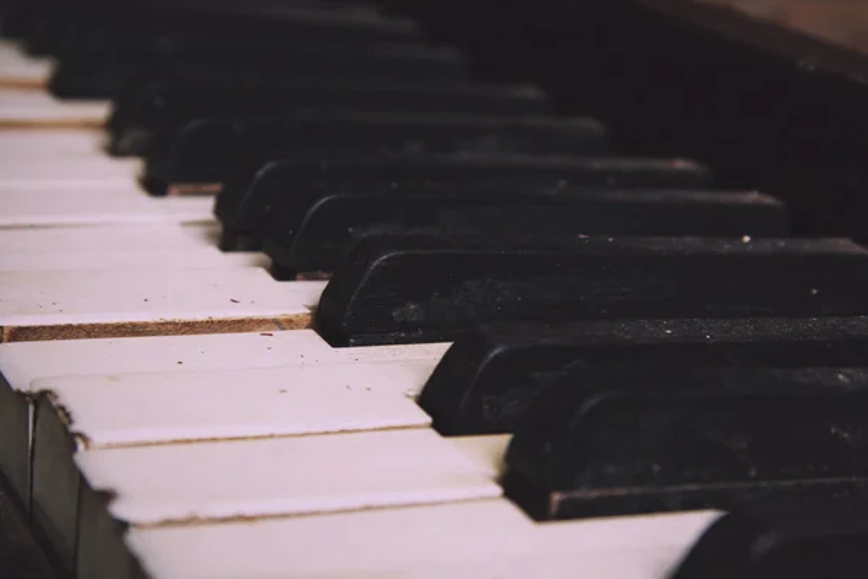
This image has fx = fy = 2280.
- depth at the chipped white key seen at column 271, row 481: 28 cm.
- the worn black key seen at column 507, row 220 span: 8 cm.
